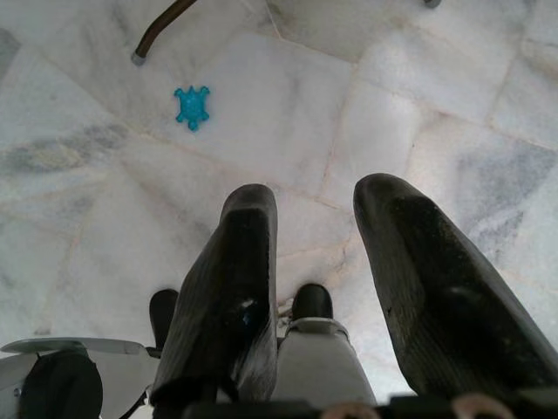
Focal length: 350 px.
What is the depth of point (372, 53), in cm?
70.2
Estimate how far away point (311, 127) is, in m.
0.686
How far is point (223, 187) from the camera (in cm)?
68.0
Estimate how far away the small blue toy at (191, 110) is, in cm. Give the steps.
True size ≈ 9.2 cm
Edges: (191, 86), (191, 131)
Size in pixels = 131 − 86 = 45 px
Distance from the camera = focal length × true size ÷ size in pixels = 350 × 9.2 ÷ 45 = 71.6 cm
